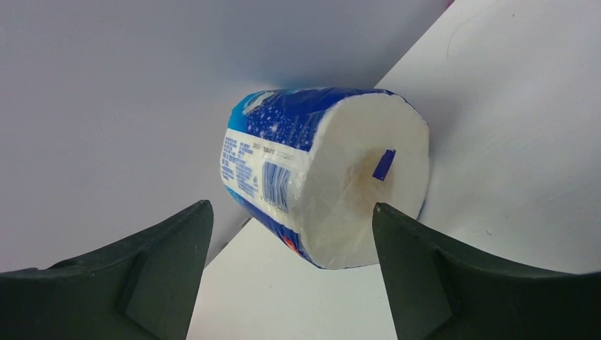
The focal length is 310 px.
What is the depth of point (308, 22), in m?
0.205
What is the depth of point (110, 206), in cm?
32.7
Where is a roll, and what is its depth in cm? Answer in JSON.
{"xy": [324, 152], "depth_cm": 14.2}
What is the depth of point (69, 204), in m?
0.305
